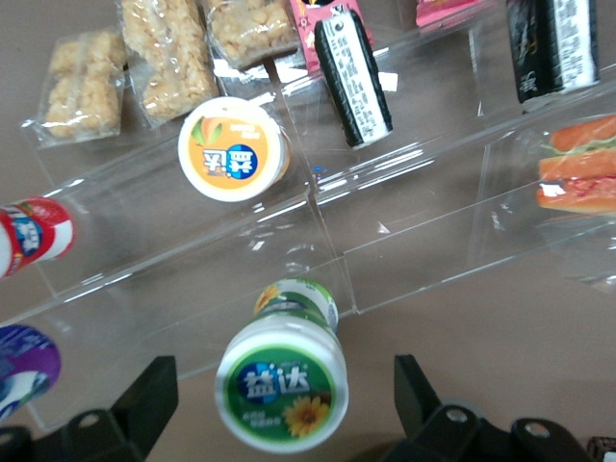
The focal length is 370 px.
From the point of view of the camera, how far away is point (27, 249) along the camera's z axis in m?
0.241

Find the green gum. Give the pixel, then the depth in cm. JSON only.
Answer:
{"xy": [281, 377], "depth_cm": 14.8}

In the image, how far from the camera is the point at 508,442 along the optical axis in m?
0.092

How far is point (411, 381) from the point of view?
4.50 inches

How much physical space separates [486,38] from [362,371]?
34.7cm

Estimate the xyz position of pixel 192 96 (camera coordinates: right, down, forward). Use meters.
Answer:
(-0.098, -0.111, 0.304)

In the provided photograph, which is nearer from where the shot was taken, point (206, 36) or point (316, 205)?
point (316, 205)

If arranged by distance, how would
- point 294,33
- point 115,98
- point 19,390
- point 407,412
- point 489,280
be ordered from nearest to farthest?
point 407,412 < point 19,390 < point 294,33 < point 115,98 < point 489,280

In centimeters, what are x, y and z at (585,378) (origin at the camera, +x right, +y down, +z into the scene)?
(28.8, 15.5, 38.7)

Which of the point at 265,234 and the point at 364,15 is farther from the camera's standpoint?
the point at 364,15

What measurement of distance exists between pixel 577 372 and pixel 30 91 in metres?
0.626

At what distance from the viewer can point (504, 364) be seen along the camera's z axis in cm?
38.8

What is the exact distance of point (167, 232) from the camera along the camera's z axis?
0.378 m

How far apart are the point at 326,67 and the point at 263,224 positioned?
0.105 meters

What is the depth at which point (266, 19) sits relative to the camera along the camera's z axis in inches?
11.33

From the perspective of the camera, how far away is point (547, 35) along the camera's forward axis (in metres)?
0.209

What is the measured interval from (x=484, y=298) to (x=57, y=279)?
17.65 inches

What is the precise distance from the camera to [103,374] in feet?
0.816
